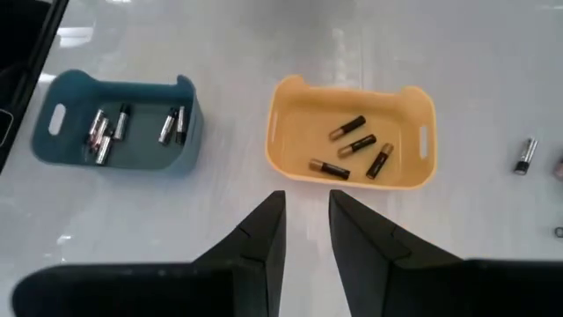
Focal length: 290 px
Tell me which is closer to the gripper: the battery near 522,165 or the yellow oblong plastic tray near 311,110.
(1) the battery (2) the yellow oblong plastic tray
2
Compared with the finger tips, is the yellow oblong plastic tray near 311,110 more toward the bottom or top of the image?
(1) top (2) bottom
1
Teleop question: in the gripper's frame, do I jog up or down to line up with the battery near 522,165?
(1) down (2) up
1
